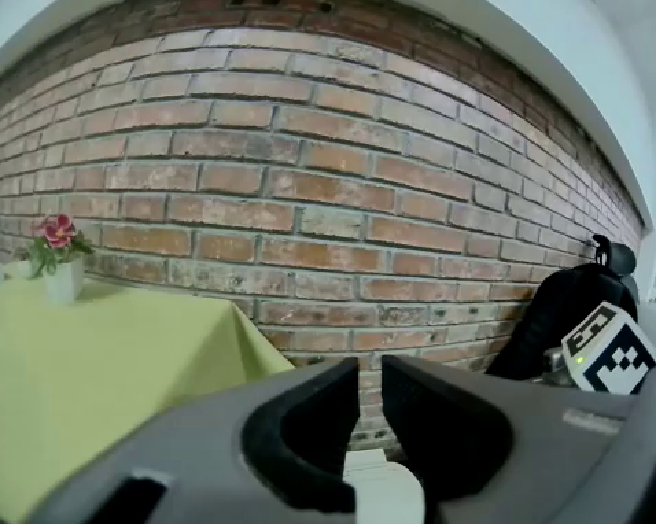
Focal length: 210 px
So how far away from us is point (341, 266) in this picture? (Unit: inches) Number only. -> 15.1
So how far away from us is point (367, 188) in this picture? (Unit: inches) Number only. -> 14.1
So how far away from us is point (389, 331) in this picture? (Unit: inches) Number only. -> 16.6
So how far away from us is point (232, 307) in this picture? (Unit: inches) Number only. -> 14.3
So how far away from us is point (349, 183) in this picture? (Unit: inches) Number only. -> 13.9
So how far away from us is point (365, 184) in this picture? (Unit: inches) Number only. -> 14.0
